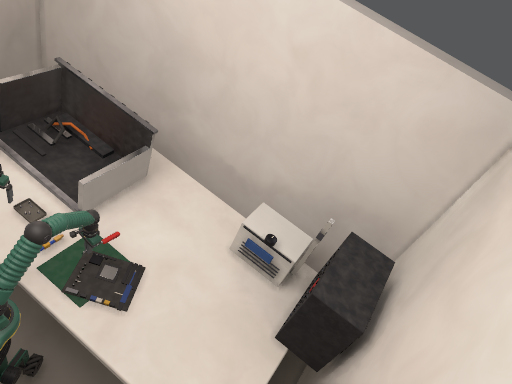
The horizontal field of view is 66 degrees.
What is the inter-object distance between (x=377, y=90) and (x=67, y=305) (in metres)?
1.934

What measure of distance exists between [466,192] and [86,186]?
6.744 feet

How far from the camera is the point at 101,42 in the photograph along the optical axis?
303.8 centimetres

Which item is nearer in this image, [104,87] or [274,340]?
[274,340]

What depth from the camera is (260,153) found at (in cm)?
272.3

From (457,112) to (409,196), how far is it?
0.553 meters

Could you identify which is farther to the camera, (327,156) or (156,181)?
(156,181)

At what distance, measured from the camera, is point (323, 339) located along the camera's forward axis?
1.966 metres

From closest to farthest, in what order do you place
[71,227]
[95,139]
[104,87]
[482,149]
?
1. [71,227]
2. [482,149]
3. [95,139]
4. [104,87]

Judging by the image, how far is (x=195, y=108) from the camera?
284.5 centimetres

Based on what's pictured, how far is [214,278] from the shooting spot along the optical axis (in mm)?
2319

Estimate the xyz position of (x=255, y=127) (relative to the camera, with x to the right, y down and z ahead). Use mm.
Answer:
(-3, -434, 2640)

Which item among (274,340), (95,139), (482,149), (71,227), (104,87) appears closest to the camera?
(71,227)

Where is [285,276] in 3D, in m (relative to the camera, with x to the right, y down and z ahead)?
(0.176, 0.504, 2.340)

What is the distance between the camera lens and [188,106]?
2.872 meters

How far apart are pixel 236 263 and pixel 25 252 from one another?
4.124 feet

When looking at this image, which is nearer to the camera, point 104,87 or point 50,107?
point 50,107

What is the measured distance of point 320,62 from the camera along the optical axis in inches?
86.18

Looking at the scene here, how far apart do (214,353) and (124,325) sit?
47.6 cm

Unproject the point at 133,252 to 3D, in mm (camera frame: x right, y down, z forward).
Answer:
(-705, 348, 2259)

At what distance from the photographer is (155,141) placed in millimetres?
3253

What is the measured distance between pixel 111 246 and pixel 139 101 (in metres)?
1.370

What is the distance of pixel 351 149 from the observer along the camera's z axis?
2341mm
